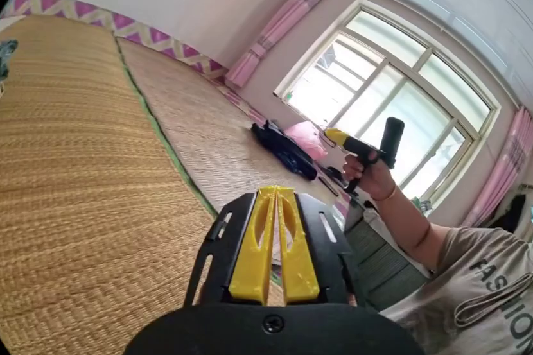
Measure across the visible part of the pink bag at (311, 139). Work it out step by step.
True size ≈ 43.1 cm
Opposite edges: (294, 124), (326, 153)
Size in the image = √((326 − 294)² + (153 − 124)²) = 43 px
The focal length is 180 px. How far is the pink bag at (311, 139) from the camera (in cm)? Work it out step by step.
Depth = focal length × true size ÷ size in the image = 180 × 43.1 ÷ 43 = 180.4 cm
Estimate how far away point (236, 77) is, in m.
2.37
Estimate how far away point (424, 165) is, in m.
1.96
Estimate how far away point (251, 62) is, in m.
2.31
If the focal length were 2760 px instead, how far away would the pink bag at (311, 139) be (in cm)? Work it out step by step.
Depth = focal length × true size ÷ size in the image = 2760 × 43.1 ÷ 43 = 2766.4 cm
